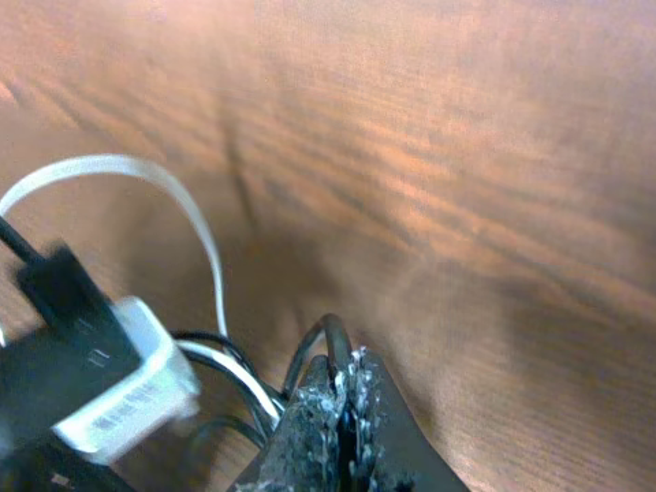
Query: Depth to the white block at [131, 383], please.
Result: Approximately 13.9 cm.
Query: Pixel [226, 228] vs pixel [38, 386], which is nearer the lens?
Result: The nearer one is pixel [38, 386].
Query: Which is farther from the spot the photo was taken from, pixel [105, 448] or pixel [391, 239]?
Result: Pixel [391, 239].
Query: Which one is closer up, pixel [406, 78] or pixel [265, 368]?
Result: Pixel [265, 368] is in front.
Query: Pixel [192, 198] to the white block at [131, 383], how far?
Result: 16.5 cm or so.
